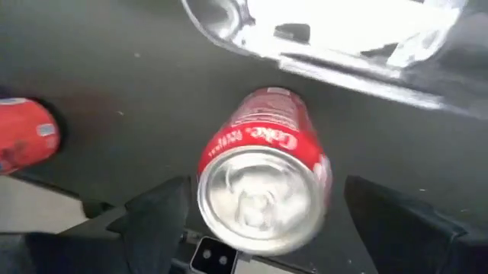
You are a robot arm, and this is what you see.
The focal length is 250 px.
### If the gripper were to line up with the can located at (29, 132), would it shift left or right?
left

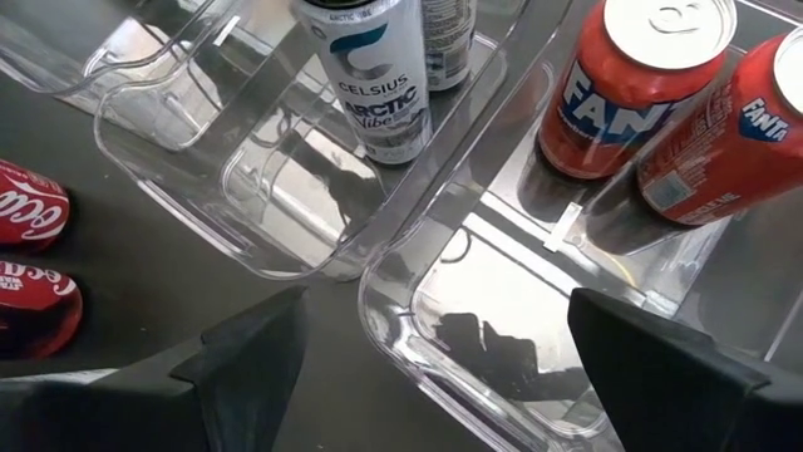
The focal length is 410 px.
### If the gripper were to line up with the red soda can located at (34, 201), would it shift left or right?
left

